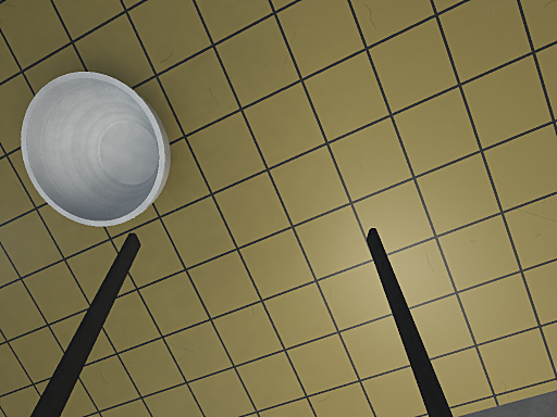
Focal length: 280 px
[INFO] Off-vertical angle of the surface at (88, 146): 42 deg
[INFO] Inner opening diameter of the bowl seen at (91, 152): 90 millimeters
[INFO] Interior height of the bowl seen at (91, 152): 39 millimeters
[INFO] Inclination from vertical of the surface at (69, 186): 25 deg
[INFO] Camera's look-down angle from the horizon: 79 deg
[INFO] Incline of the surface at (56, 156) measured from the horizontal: 65 deg
